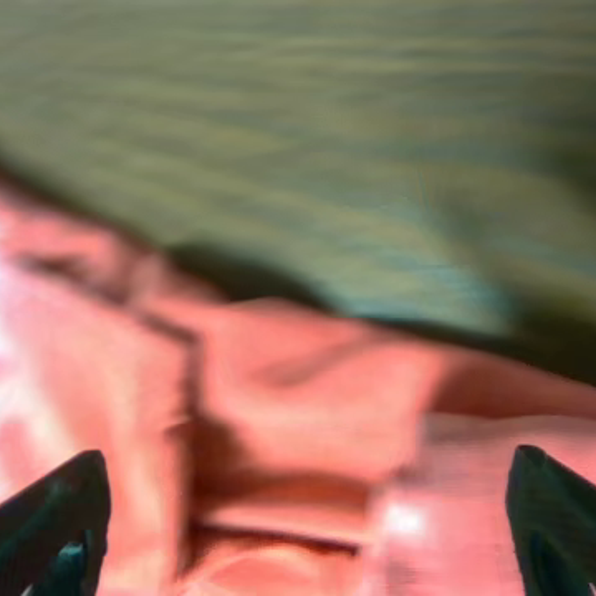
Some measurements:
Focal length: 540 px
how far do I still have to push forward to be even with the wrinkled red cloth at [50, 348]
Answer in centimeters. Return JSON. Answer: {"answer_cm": 11.1}
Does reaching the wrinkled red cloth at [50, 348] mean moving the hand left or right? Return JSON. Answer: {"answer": "left"}
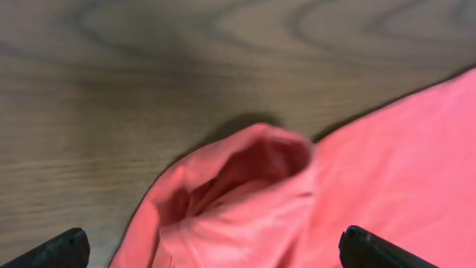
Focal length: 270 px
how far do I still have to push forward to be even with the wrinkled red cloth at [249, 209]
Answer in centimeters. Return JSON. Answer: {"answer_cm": 7.5}
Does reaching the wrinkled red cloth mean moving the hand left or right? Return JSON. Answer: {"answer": "right"}
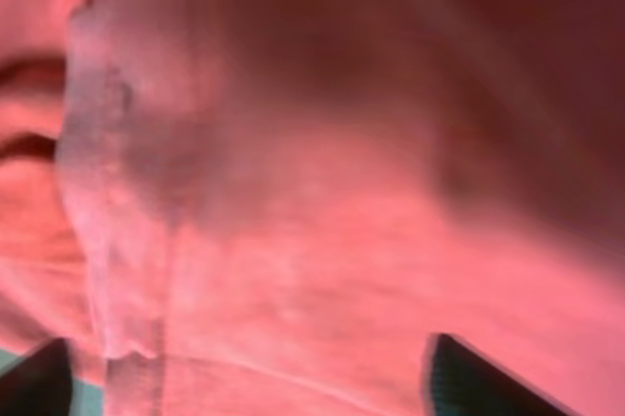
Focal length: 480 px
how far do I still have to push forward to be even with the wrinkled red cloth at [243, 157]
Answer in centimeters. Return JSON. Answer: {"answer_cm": 4.5}
